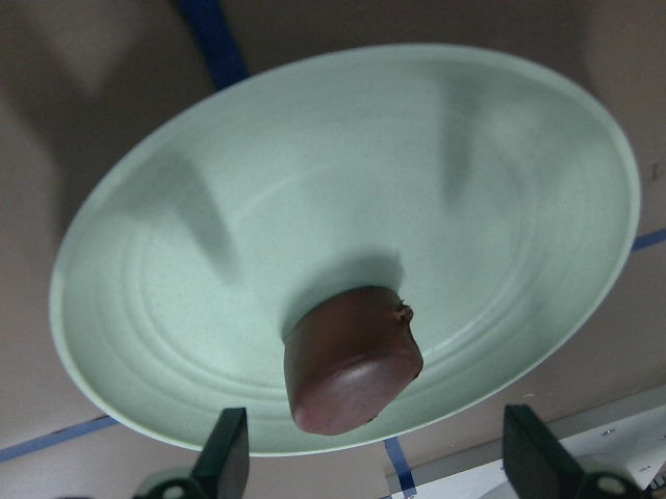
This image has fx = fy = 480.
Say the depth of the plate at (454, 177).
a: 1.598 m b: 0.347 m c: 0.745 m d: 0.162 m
d
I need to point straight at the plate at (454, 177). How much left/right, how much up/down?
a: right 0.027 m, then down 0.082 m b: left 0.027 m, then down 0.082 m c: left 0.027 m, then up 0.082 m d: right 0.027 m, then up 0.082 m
d
